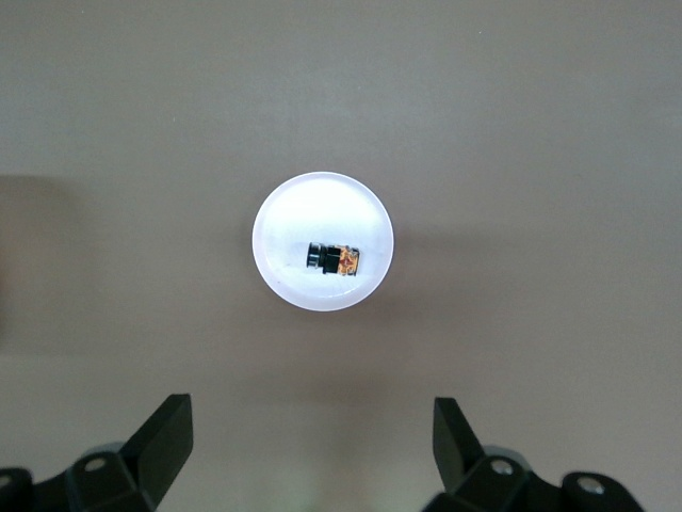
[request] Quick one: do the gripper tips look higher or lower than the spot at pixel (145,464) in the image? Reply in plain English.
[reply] In the image, the gripper tips appear higher than the spot at pixel (145,464).
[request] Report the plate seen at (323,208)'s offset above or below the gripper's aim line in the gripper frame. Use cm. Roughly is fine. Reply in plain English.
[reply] Looking through the wrist camera, the vertical separation between the gripper's forward line and the plate is 8 centimetres up.
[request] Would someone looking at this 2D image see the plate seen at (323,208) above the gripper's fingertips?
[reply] Yes.
